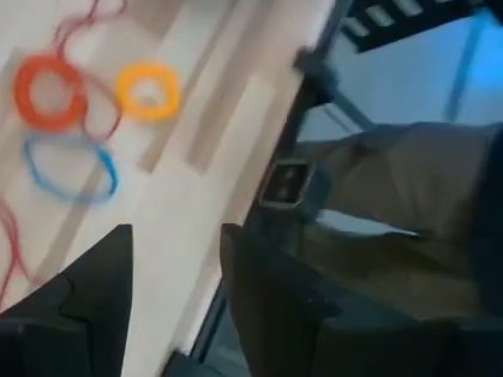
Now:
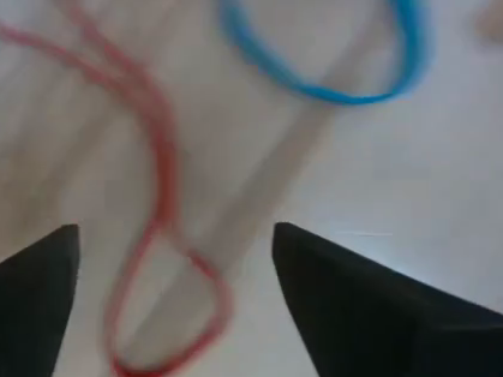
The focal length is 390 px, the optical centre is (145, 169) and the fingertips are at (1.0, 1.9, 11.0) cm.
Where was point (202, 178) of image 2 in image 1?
[32, 243]
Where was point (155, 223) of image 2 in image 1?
[12, 267]
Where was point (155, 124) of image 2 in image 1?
[8, 222]
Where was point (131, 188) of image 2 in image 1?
out of view
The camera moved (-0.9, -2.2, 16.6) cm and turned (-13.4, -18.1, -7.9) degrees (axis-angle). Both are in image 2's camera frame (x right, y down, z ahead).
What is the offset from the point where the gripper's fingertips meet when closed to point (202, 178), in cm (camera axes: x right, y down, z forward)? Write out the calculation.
Match in image 1: (32, 243)
Lens distortion: small
With the camera's turn undone = (32, 243) rotated by (13.4, 18.1, 7.9) degrees = (157, 142)
Shift in x = 157 - 202 = -45 px
Pixels from centre = 157 - 145 = 12 px
Depth = (focal length × move right - pixels from centre × move ahead) / shift = (390 × (-0.9) - 12 × 16.6) / (-45) = (-351 - 199.2) / (-45) = -550.2 / (-45) = 12.2 cm
Right of the camera = (x - centre x) × depth / focal length = (202 - 145) × 12.2 / 390 = 1.8 cm
Down from the camera = (y - centre y) × depth / focal length = (178 - 169) × 12.2 / 390 = 0.3 cm
Offset = (right, down, depth) - fingertips = (1.8, 0.3, 12.2) - (1.0, 1.9, 11.0) = (0.8, -1.6, 1.2) cm
Is that point where the fingertips would close? no
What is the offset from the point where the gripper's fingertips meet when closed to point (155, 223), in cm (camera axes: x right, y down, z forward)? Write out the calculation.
Match in image 1: (12, 267)
Lens distortion: small
With the camera's turn undone = (12, 267) rotated by (13.4, 18.1, 7.9) degrees = (137, 161)
Shift in y = 161 - 223 = -62 px
Pixels from centre = 161 - 169 = -8 px
Depth = (focal length × move down - pixels from centre × move ahead) / shift = (390 × (-2.2) - (-8) × 16.6) / (-62) = (-858 - (-132.8)) / (-62) = -725.2 / (-62) = 11.7 cm
Right of the camera = (x - centre x) × depth / focal length = (155 - 145) × 11.7 / 390 = 0.3 cm
Down from the camera = (y - centre y) × depth / focal length = (223 - 169) × 11.7 / 390 = 1.6 cm
Offset = (right, down, depth) - fingertips = (0.3, 1.6, 11.7) - (1.0, 1.9, 11.0) = (-0.7, -0.3, 0.7) cm
Is that point where the fingertips would close? maybe
